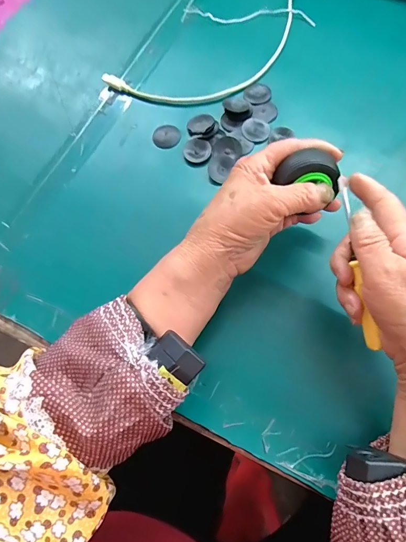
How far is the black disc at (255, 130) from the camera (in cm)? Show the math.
Edges: (242, 124), (269, 136)
Actual span ≈ 2.9 cm
Span in pixels = √((269 − 242)² + (136 − 124)²) = 30 px
Focal length ≈ 360 px
Depth = focal length × actual span ÷ span in pixels = 360 × 2.9 ÷ 30 = 34.8 cm
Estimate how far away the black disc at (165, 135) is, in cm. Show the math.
Edges: (152, 137), (181, 137)
Actual span ≈ 3.0 cm
Span in pixels = 181 − 152 = 29 px
Depth = focal length × actual span ÷ span in pixels = 360 × 3.0 ÷ 29 = 37.2 cm
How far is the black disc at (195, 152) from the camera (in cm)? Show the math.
Edges: (182, 151), (211, 151)
Actual span ≈ 2.9 cm
Span in pixels = 211 − 182 = 29 px
Depth = focal length × actual span ÷ span in pixels = 360 × 2.9 ÷ 29 = 36.0 cm
